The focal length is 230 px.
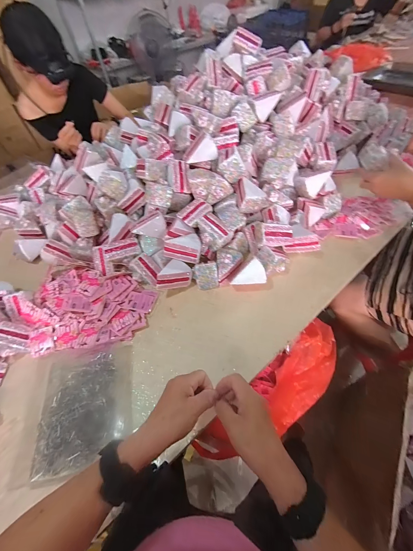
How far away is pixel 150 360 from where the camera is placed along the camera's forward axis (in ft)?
1.695

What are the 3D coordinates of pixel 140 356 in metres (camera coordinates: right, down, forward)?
(-0.146, 0.180, 0.517)

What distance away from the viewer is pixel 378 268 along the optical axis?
0.840 m

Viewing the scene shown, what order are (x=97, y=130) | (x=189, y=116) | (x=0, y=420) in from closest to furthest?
(x=0, y=420) < (x=189, y=116) < (x=97, y=130)

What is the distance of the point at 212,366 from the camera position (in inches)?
19.37

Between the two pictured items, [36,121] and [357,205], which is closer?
[357,205]

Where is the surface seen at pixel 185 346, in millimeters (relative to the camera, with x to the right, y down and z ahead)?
(-47, 161, 530)

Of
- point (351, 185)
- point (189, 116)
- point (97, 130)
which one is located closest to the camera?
point (189, 116)

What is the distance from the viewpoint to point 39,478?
1.337ft

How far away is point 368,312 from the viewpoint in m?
0.812

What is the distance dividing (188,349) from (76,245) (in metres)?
0.429

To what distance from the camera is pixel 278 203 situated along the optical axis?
2.103 ft

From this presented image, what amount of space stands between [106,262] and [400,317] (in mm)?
917

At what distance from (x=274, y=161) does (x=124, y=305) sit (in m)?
0.531

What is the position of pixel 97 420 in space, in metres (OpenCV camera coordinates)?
(-0.210, 0.280, 0.450)

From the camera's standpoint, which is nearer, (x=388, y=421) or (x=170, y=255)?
(x=170, y=255)

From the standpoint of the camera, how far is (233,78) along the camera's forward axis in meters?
0.790

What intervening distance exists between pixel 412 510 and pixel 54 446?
1.268 metres

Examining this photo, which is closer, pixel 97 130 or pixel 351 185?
pixel 351 185

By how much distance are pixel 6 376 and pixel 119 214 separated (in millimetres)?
455

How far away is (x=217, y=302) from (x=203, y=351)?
4.88 inches

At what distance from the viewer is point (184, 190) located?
0.649 metres

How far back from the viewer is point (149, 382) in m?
0.492
